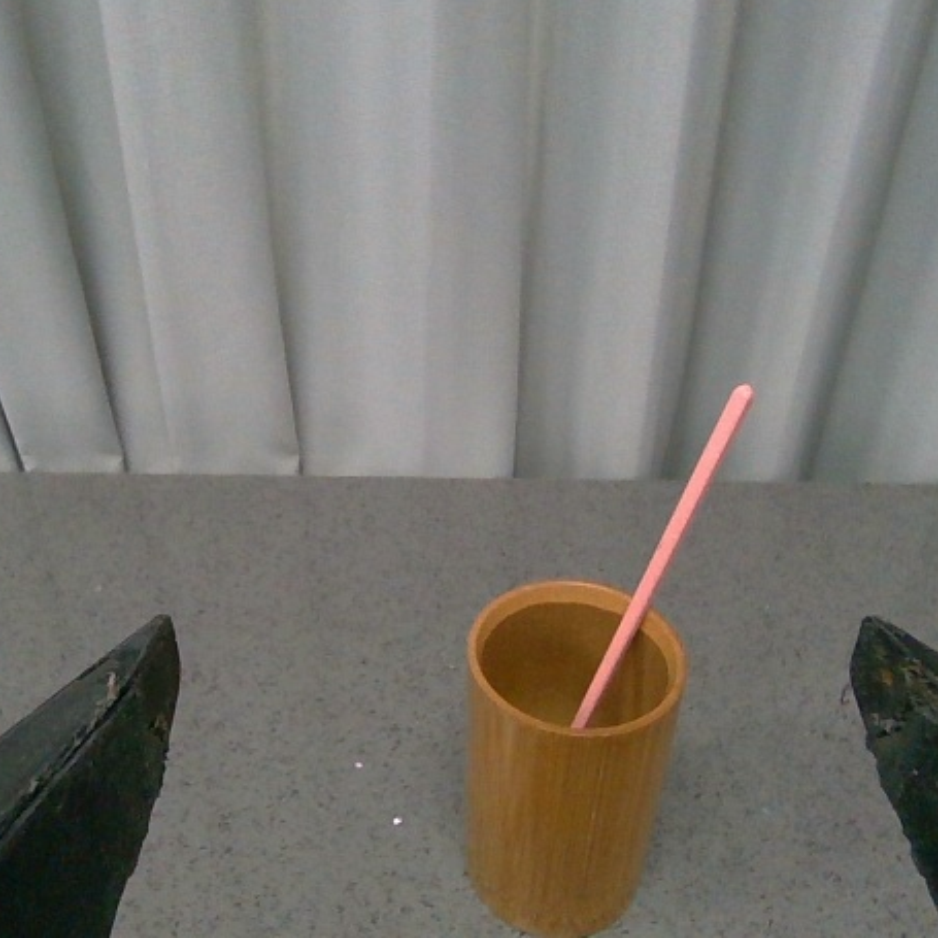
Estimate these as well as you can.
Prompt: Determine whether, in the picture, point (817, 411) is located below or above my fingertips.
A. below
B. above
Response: B

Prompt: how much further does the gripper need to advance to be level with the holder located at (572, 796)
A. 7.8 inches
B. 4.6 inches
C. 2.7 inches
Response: B

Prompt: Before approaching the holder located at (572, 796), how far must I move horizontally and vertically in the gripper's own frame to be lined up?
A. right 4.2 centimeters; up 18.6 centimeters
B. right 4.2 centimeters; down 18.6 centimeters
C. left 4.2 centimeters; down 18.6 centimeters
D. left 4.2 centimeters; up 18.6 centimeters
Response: B

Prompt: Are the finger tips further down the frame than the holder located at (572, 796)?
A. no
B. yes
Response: A

